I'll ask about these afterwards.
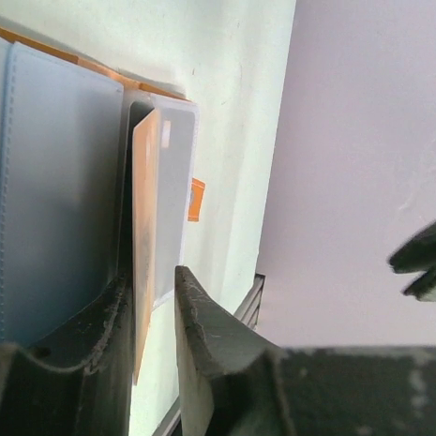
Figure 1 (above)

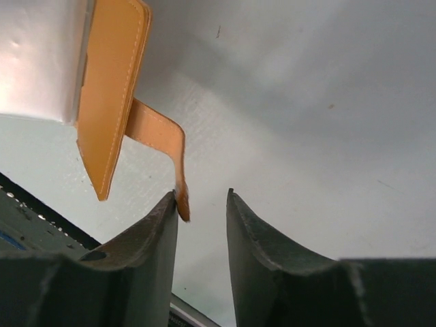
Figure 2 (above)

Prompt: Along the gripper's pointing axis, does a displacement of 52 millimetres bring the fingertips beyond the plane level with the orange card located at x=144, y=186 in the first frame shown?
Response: yes

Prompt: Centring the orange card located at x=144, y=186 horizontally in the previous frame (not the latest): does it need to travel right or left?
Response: right

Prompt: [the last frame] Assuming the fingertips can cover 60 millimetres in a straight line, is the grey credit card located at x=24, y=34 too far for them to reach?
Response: yes

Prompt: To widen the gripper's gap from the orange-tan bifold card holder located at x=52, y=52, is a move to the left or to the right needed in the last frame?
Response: right

